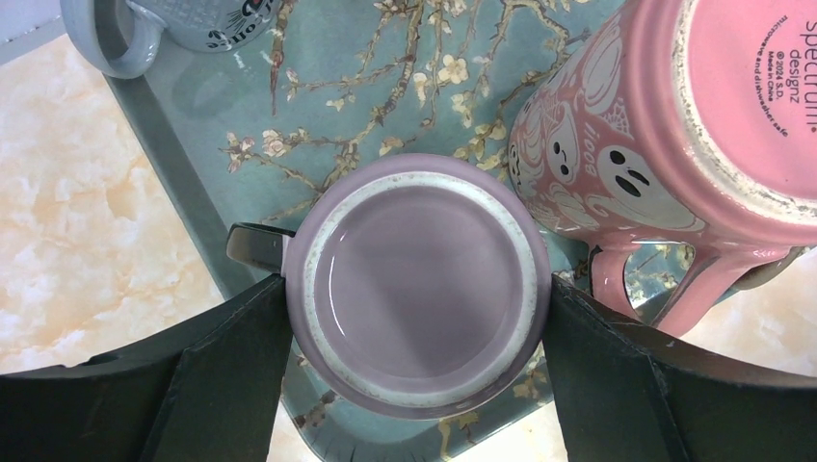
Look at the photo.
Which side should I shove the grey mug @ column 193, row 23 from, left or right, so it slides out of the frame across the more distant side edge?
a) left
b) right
a

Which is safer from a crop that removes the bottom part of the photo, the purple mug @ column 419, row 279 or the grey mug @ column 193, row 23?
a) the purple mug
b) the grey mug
b

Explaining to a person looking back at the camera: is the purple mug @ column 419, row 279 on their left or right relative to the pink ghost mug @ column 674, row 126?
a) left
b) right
b

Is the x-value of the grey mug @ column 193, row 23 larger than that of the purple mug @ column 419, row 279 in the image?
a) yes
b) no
b

